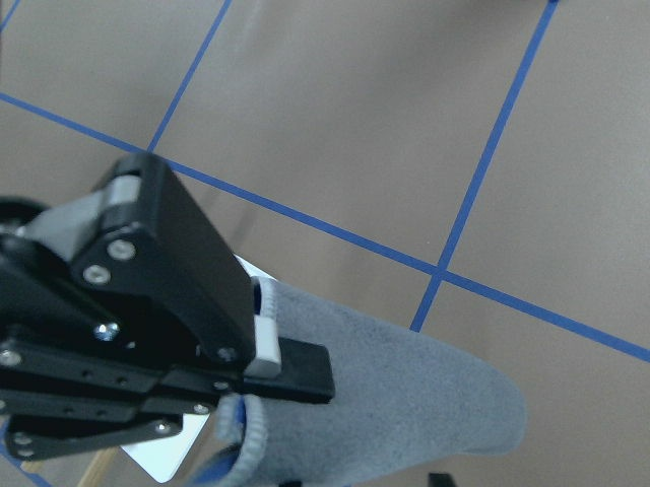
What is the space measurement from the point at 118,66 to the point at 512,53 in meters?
0.52

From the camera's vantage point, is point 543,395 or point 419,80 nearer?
point 543,395

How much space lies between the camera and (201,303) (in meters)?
0.14

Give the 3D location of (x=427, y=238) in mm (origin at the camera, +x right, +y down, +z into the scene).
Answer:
(102, -3, 477)

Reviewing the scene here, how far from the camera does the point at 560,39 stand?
1.603 feet

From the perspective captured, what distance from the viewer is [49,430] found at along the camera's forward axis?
163mm

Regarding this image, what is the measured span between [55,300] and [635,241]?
45.8 centimetres

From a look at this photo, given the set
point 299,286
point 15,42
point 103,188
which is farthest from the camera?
point 15,42

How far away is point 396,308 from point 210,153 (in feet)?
0.98

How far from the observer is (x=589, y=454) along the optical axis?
1.284 feet

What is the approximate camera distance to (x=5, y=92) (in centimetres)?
72.2

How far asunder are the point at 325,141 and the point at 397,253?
0.16 meters

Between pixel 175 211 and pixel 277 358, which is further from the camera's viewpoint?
pixel 277 358

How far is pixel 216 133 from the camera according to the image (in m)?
0.59

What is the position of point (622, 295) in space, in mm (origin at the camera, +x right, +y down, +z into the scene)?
(261, 48, 414)

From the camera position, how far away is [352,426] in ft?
0.64

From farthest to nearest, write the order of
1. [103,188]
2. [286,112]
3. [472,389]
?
[286,112] > [472,389] > [103,188]

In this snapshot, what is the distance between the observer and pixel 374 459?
0.665 ft

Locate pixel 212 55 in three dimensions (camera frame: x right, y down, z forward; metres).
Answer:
(-0.150, -0.247, 0.621)

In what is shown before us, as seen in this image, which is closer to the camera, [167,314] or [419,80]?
[167,314]

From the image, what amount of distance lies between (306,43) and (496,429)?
1.595 ft

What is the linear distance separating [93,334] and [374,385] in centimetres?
12.0

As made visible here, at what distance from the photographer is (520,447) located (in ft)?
1.34
